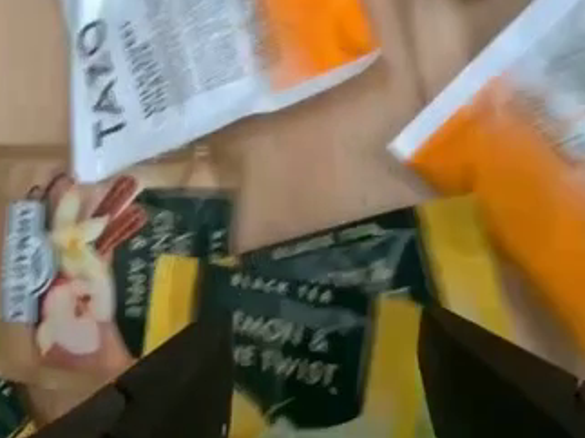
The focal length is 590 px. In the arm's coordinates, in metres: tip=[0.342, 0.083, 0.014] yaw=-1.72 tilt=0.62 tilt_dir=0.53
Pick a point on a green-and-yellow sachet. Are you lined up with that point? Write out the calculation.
Green-and-yellow sachet: at (314, 391)
Where the gripper would land if it went straight down: (361, 325)
Gap right in the image: about -0.011 m
Gap up in the image: about -0.015 m
Image right, in the arm's axes = (cos(yaw), sin(yaw)) = (cos(-1.72), sin(-1.72)) = (-0.149, -0.989)
Image up, in the arm's axes = (-sin(yaw), cos(yaw)) = (0.989, -0.149)
Move = gap right * image right + gap up * image up = -0.011 * (-0.149, -0.989) + (-0.015) * (0.989, -0.149) = (-0.013, 0.013) m
Goal = tip + move = (0.342, 0.083) + (-0.013, 0.013) = (0.329, 0.096) m
Length of the move = sqrt((-0.013)^2 + 0.013^2) = 0.018 m
Lined up (within 0.02 m)? 0.018 < 0.02, so yes
